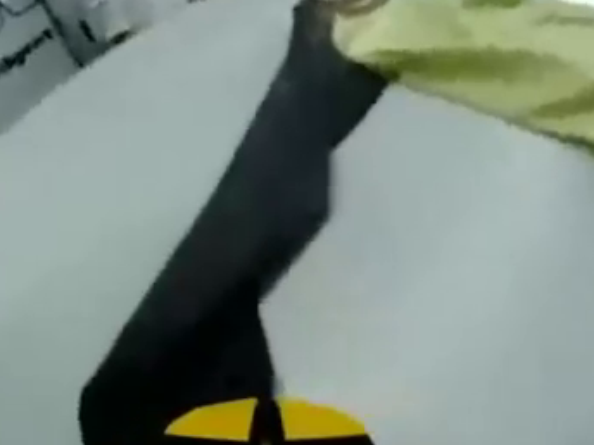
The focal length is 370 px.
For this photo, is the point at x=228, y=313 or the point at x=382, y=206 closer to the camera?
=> the point at x=228, y=313
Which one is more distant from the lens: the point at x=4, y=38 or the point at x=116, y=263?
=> the point at x=4, y=38
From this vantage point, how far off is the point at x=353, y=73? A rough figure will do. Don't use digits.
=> ten inches
